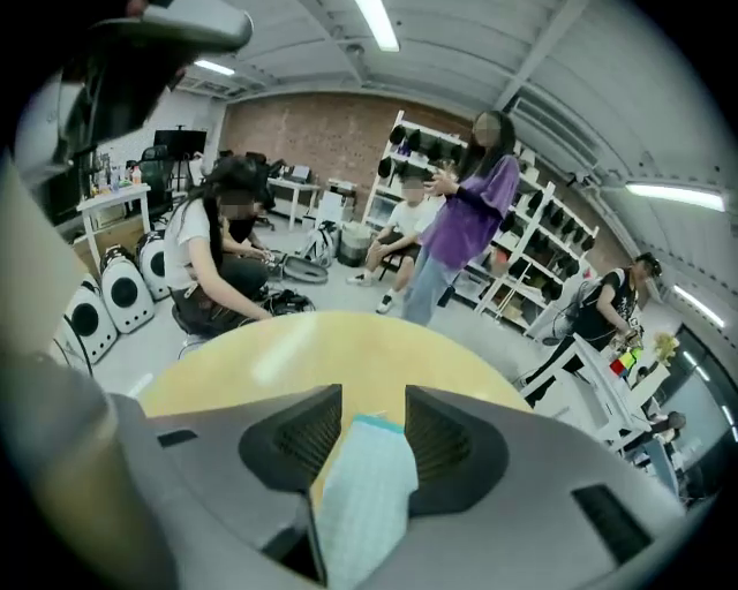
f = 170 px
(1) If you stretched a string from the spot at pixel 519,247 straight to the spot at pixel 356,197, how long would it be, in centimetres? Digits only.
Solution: 252.6
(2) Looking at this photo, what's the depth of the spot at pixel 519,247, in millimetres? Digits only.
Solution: 1769
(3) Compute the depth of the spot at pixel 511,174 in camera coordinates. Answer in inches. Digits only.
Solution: 20.8
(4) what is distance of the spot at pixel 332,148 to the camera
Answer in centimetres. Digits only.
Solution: 235.2
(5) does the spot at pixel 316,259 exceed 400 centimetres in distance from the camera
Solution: No.
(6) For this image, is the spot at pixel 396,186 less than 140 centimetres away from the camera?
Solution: No.
